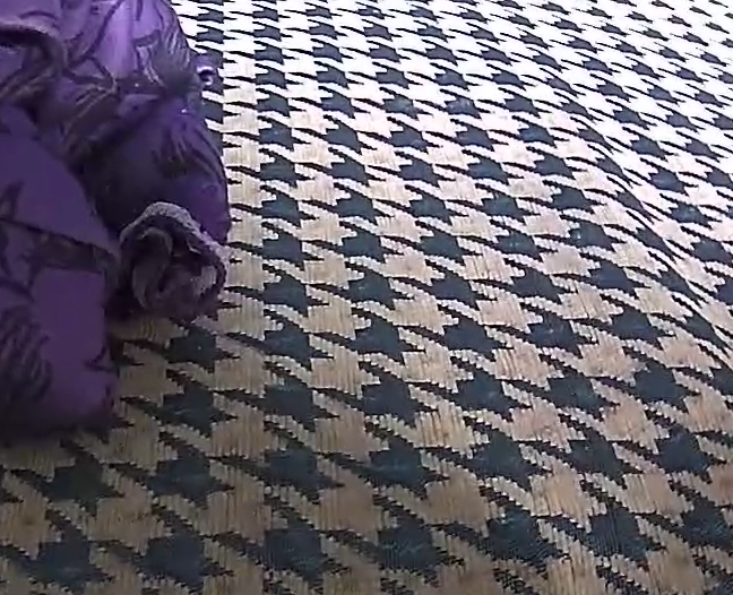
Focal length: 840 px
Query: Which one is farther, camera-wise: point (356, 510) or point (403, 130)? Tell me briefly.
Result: Of point (356, 510) and point (403, 130), the one with the larger depth is point (403, 130).
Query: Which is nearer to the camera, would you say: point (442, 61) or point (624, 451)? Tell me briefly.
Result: Between point (442, 61) and point (624, 451), the lens is nearest to point (624, 451).
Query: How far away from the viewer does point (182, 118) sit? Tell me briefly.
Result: Point (182, 118) has a depth from the camera of 24.5 cm.
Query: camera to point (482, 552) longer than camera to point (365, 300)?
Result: no
